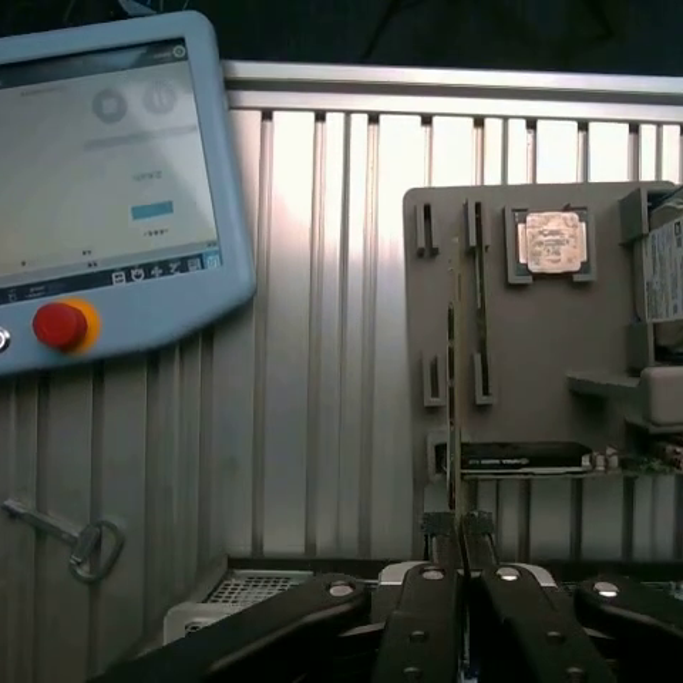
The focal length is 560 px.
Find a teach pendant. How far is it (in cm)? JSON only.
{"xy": [83, 185], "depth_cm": 38.2}
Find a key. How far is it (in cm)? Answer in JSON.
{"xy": [83, 541], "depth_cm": 40.5}
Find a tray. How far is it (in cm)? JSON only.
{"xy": [538, 356], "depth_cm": 41.3}
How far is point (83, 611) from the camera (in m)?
0.41
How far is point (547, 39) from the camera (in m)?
1.26
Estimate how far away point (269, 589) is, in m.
0.38
